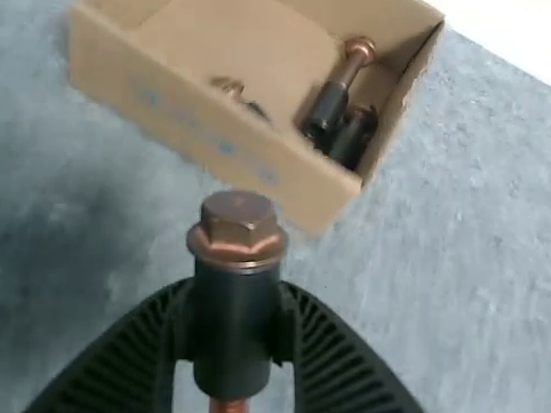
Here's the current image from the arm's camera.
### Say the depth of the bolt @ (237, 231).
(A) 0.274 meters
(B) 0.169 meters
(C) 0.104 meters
(C) 0.104 meters

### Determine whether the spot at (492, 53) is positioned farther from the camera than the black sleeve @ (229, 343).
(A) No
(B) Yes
(B) Yes

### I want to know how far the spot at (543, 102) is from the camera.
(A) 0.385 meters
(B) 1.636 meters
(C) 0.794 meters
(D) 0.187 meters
(A) 0.385 meters

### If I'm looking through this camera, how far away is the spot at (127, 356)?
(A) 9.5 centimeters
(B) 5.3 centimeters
(A) 9.5 centimeters

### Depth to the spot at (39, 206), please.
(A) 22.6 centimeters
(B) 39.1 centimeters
(A) 22.6 centimeters

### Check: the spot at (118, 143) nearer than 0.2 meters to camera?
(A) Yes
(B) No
(B) No

